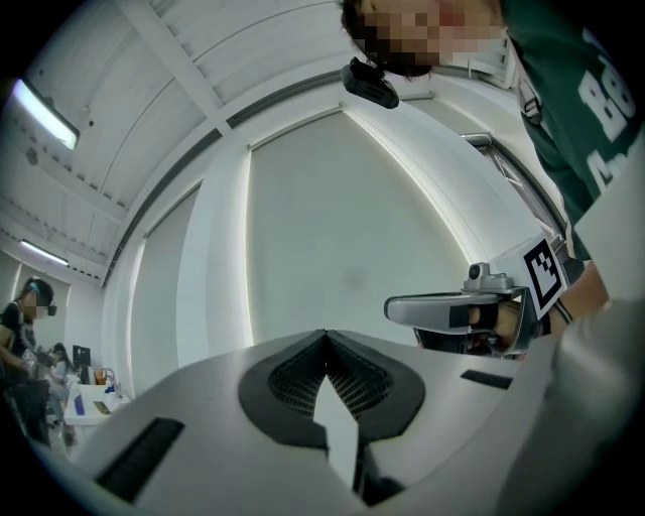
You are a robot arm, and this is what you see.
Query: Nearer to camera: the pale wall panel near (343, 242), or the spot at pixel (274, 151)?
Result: The pale wall panel near (343, 242) is closer to the camera.
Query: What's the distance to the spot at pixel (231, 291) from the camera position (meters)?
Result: I'd estimate 0.484 meters.
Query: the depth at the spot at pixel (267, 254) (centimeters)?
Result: The spot at pixel (267, 254) sits about 55.9 centimeters away.
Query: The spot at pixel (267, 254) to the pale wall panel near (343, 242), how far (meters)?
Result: Approximately 0.288 meters.
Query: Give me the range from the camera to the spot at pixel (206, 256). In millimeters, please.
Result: About 445 millimeters.
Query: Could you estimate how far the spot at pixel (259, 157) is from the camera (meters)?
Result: Approximately 0.873 meters.
